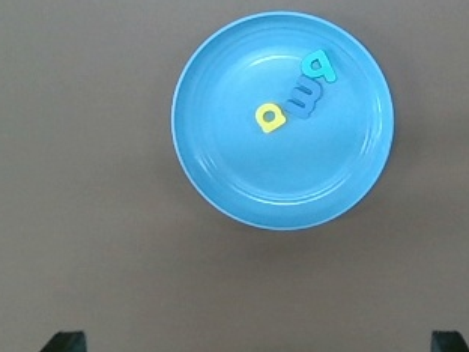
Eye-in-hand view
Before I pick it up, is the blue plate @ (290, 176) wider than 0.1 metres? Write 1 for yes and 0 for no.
1
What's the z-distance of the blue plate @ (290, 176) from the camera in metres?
The depth is 0.543 metres.
